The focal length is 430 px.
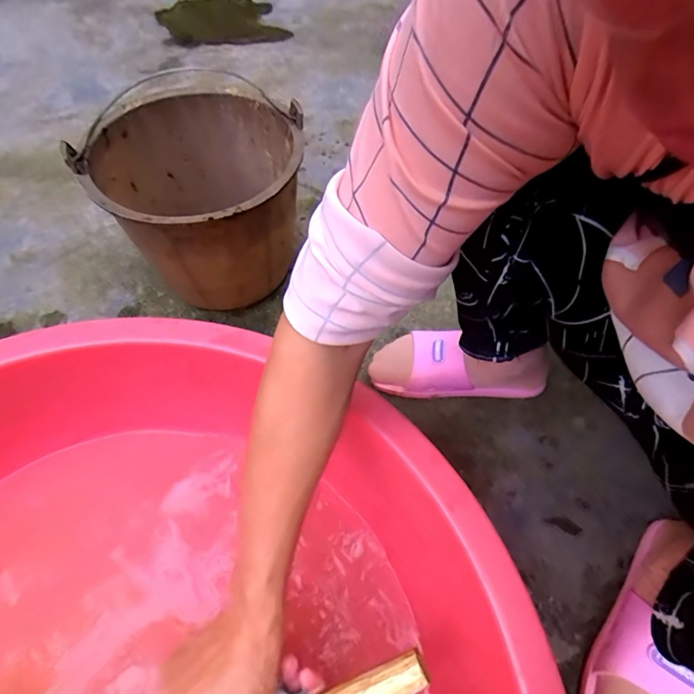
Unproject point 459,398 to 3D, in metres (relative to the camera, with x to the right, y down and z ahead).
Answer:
(0.156, 0.071, 0.590)

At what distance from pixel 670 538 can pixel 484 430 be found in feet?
0.709

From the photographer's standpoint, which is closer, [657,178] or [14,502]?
[657,178]

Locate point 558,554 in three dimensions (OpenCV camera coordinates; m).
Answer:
(0.240, 0.235, 0.481)

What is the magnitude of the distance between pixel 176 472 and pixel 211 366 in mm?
144

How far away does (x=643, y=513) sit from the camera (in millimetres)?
510

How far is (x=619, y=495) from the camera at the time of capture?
1.708ft

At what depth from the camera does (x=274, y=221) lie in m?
0.573

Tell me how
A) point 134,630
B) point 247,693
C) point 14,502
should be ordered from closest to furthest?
point 247,693
point 134,630
point 14,502

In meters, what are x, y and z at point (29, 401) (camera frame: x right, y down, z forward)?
(-0.339, 0.059, 0.455)

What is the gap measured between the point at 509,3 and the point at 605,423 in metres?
0.576

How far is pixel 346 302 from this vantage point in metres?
0.254

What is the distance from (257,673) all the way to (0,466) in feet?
1.248

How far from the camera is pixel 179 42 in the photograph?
52.22 inches

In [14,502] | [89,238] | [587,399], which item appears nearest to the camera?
[14,502]

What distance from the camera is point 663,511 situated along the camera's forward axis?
1.662 feet

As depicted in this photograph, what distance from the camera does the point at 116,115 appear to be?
1.994 feet

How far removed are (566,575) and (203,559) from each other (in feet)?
1.296

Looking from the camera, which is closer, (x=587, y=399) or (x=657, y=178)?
(x=657, y=178)

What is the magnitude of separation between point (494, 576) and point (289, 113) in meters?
0.584

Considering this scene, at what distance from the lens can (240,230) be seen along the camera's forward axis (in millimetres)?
534

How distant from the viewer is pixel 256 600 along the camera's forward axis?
0.304 m

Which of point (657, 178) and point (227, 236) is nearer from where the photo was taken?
point (657, 178)
